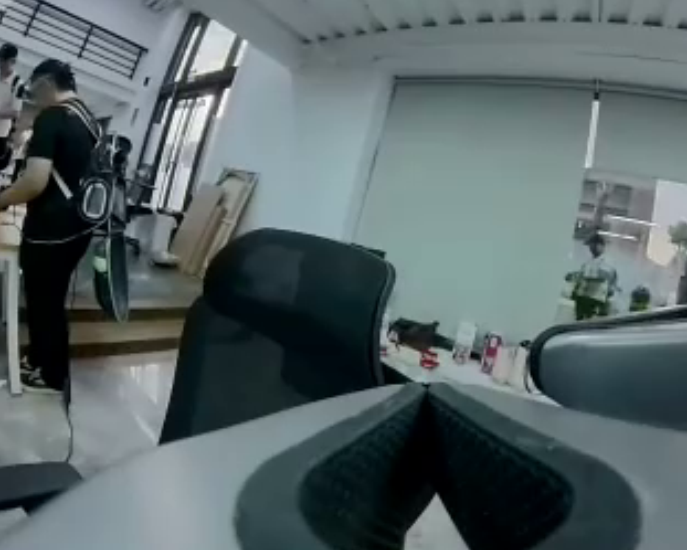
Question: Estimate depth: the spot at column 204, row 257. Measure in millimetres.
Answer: 3555 millimetres

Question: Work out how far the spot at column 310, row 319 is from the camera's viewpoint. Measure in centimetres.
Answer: 45.3 centimetres

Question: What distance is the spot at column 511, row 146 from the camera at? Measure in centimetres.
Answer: 213.1 centimetres

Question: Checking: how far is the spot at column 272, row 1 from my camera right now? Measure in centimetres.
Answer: 237.7 centimetres

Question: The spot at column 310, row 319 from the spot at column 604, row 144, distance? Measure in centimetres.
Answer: 241.1 centimetres

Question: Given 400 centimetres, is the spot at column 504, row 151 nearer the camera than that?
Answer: yes

